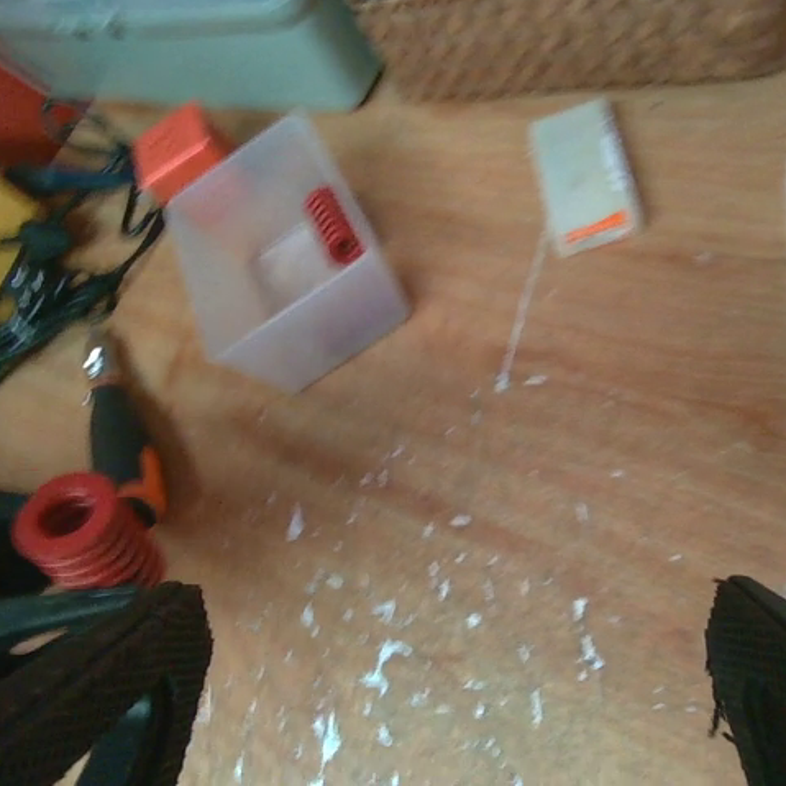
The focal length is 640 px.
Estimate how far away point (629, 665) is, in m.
0.275
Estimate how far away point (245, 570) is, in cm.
36.5
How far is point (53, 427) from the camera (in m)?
0.476
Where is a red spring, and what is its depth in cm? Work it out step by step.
Pixel: (84, 535)
Edge pixels: (44, 485), (112, 585)
Size in the image = √((112 - 44)² + (585 - 485)²) = 121 px
Physical size ≈ 3.9 cm
Depth = focal length × physical size / size in the image = 640 × 3.9 / 121 = 20.6 cm
